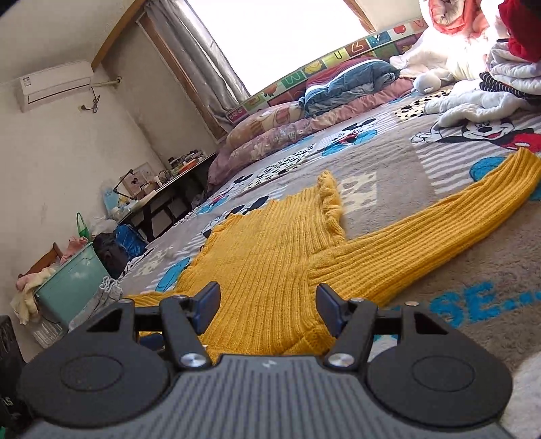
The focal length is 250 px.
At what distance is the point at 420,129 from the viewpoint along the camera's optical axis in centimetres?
43.7

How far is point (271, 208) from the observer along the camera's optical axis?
472 millimetres

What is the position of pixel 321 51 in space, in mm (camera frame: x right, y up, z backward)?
(375, 1226, -1409)

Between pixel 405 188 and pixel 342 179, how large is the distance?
16.5 cm

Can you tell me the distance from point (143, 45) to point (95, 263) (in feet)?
6.683

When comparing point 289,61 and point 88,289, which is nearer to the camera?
point 88,289

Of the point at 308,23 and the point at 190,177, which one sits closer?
the point at 308,23

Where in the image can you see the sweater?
(271, 257)

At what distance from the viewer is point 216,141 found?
81.84 inches

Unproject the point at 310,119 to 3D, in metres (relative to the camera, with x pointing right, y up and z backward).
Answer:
(0.230, 0.579, -1.244)

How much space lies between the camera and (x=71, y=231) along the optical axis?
1.488 metres

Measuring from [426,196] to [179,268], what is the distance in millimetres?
485

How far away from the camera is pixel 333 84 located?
1152mm

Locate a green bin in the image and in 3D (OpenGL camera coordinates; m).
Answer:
(73, 284), at (-1.096, -0.316, -1.083)

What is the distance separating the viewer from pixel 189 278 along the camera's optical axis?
14.87 inches

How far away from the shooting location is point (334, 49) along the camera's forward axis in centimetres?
136.5

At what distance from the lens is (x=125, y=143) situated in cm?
209.1

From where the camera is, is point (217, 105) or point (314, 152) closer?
point (314, 152)

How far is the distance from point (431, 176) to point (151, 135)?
259.3cm
